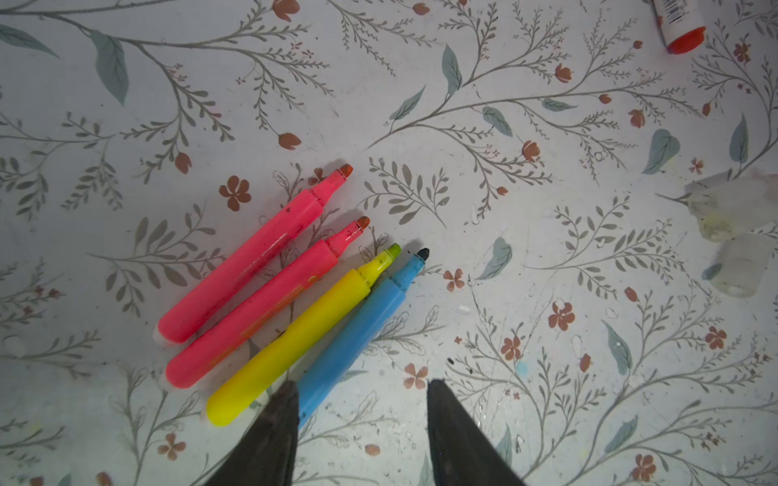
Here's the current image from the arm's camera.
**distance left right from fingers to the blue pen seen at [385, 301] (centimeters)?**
I'd say 1.1 centimeters right.

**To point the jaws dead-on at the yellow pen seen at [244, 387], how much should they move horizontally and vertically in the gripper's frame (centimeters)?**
Shift 5.7 centimeters left and 2.9 centimeters down.

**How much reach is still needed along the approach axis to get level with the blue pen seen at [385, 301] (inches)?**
Still 2.0 inches.

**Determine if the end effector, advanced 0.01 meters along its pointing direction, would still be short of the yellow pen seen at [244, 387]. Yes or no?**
Yes.

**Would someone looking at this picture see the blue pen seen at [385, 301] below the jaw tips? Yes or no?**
No.

